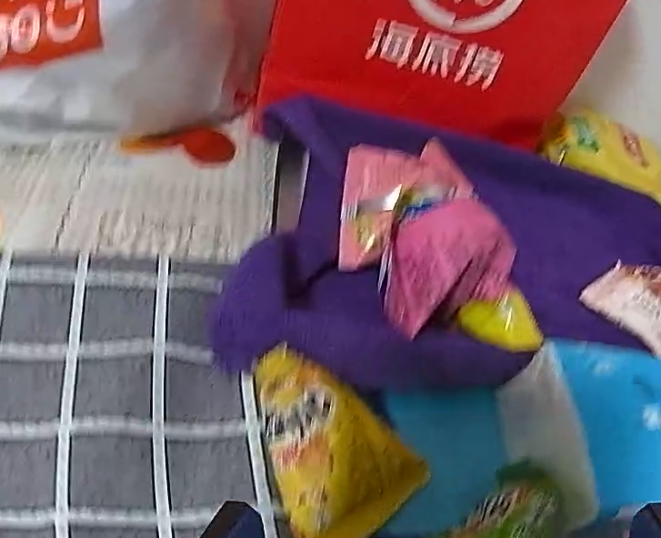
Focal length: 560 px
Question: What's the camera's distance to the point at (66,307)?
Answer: About 252 millimetres.

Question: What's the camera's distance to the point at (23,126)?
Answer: About 330 millimetres.

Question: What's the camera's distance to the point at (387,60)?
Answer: About 377 millimetres.

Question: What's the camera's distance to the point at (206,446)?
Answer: About 227 millimetres.

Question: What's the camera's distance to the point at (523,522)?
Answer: About 178 millimetres.

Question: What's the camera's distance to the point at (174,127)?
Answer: About 385 millimetres.

